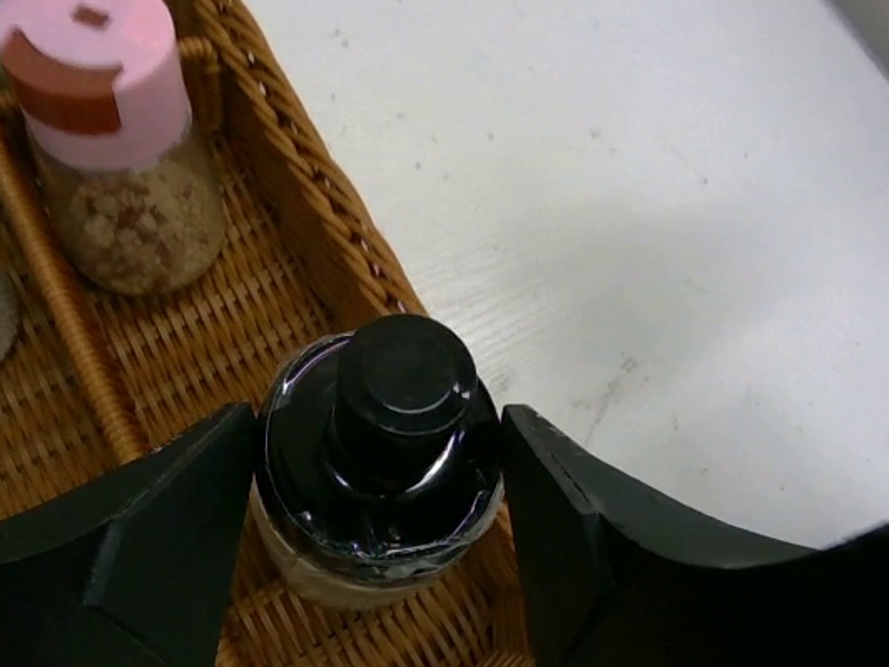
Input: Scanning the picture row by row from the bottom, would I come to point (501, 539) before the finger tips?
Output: yes
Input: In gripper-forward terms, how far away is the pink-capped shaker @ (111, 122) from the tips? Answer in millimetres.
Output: 78 millimetres
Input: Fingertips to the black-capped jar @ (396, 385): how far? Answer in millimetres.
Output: 42 millimetres
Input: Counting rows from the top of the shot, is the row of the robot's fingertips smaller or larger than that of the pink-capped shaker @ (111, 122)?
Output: larger
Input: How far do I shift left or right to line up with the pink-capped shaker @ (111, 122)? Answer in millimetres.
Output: left: 74 millimetres
